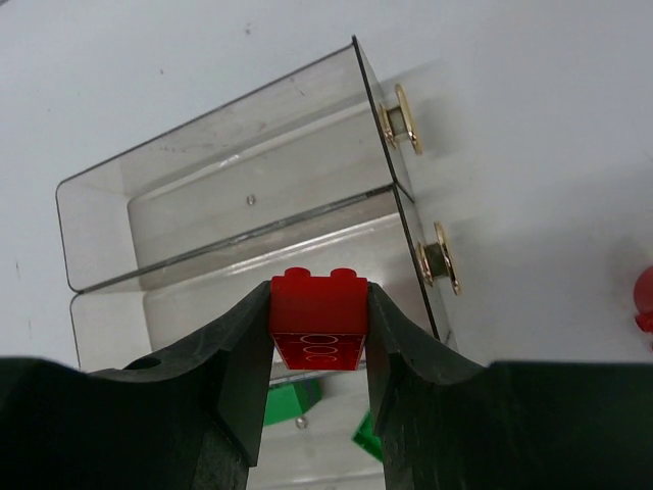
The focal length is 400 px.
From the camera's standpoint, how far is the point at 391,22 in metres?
0.263

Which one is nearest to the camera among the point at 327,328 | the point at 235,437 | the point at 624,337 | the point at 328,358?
the point at 235,437

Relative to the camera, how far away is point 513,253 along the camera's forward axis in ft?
0.753

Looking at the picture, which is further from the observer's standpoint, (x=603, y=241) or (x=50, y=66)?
(x=50, y=66)

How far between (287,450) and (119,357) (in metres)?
0.151

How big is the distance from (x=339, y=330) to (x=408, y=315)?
0.130 m

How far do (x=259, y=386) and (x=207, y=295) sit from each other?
193 mm

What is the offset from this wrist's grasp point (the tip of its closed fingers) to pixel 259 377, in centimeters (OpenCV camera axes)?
(-1.6, 1.9, -3.5)

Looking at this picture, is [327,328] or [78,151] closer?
[327,328]

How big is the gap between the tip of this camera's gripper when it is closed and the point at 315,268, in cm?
11.8

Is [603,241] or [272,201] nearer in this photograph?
[603,241]

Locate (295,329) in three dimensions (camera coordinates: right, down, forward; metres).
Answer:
(-0.013, 0.027, 0.125)

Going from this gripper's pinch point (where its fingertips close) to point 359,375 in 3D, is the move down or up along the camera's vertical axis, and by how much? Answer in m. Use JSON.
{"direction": "down", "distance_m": 0.065}

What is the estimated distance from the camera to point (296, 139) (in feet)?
0.908

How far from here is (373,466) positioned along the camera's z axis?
0.247 metres

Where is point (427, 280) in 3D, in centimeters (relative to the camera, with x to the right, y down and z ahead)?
(4.5, 1.9, 19.9)

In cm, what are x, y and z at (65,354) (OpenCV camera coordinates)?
(-22.9, 9.6, 33.7)

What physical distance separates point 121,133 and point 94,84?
61mm

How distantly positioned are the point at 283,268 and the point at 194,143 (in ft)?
0.337

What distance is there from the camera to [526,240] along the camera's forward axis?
228 mm

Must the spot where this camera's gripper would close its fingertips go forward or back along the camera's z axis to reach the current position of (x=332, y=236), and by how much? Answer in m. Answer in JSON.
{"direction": "forward", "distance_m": 0.116}

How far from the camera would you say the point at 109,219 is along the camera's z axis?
0.314 m

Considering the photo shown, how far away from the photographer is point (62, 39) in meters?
0.367

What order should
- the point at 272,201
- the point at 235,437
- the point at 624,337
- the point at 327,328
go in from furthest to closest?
the point at 272,201
the point at 624,337
the point at 327,328
the point at 235,437

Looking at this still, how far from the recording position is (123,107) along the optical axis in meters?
0.335

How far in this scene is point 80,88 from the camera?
0.355m

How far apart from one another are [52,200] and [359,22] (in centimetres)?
30.5
